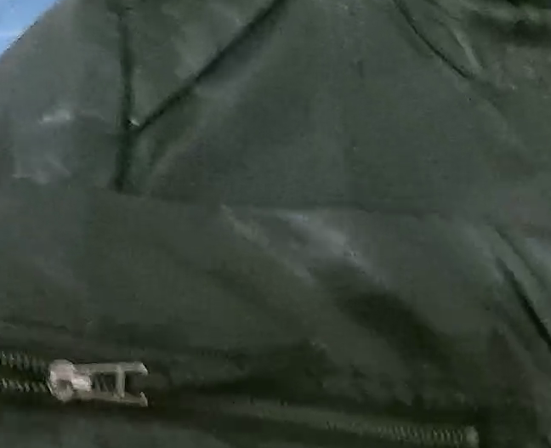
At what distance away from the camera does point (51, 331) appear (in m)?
0.124

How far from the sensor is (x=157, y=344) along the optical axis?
129 mm

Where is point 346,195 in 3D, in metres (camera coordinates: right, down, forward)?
(0.022, -0.009, 0.160)

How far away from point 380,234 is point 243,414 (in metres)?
0.066

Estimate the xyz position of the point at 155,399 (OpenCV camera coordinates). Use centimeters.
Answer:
(-3.0, 4.4, 12.4)

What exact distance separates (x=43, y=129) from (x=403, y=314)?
4.81 inches

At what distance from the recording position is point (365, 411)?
0.440 ft

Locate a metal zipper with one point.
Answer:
(98, 379)

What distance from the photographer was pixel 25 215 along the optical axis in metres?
0.140

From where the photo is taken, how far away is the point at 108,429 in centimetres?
12.2

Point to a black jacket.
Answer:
(309, 218)

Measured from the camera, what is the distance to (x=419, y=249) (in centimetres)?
15.5

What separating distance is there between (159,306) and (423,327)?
0.247 ft

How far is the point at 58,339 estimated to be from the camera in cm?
12.4

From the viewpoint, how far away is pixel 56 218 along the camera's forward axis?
14.1 centimetres

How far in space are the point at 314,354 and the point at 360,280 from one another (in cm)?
2.5
